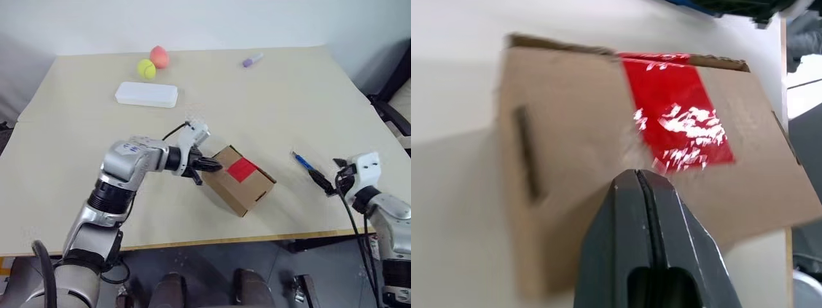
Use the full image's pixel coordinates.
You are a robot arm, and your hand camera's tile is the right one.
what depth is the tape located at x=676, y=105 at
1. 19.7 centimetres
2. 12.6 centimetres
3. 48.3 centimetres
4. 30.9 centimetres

2

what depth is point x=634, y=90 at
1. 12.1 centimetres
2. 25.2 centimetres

1

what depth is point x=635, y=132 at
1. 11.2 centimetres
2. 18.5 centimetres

1

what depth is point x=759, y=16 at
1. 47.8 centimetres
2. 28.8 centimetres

2

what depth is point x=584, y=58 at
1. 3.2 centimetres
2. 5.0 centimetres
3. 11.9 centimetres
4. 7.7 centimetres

3

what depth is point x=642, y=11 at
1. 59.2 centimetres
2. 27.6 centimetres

2

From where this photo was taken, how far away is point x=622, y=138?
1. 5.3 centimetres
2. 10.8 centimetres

2

